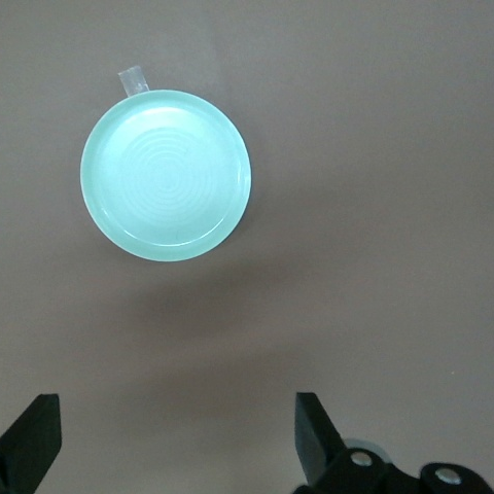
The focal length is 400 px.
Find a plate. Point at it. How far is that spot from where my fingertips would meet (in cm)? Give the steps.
Where the fingertips would meet: pixel (177, 402), depth ≈ 16.4 cm
Plate: pixel (166, 162), depth ≈ 43.5 cm
Forward = object depth − fingertip depth = 43.5 − 16.4 = 27.1 cm
Right of the fingertips ≈ -3.0 cm
Down from the fingertips ≈ -16.0 cm
Total distance = √(forward² + right² + down²) = √(27.1² + (-3.0)² + (-16.0)²) = 31.6 cm
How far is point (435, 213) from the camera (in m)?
0.462
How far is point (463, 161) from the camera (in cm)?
44.6
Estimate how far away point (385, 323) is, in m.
0.496
